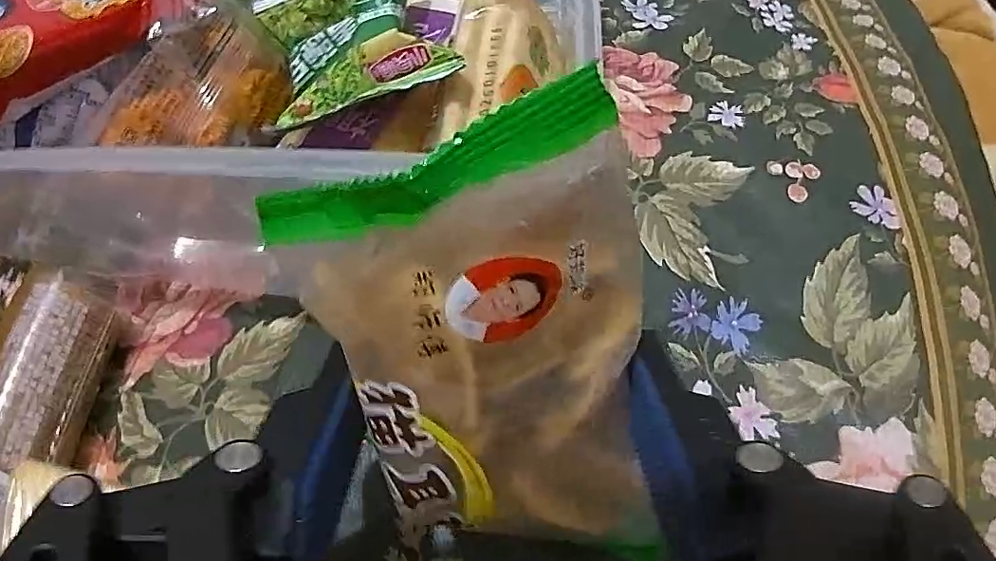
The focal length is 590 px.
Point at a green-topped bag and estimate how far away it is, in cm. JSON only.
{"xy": [475, 283], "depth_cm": 8.7}
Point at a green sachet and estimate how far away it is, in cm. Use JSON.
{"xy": [365, 55], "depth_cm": 15.4}
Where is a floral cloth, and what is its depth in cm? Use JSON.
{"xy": [834, 283], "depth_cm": 15.0}
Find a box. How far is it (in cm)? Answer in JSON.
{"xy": [122, 214], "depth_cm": 12.9}
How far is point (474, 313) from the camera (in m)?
0.09
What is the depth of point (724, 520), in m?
0.07
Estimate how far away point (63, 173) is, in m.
0.11
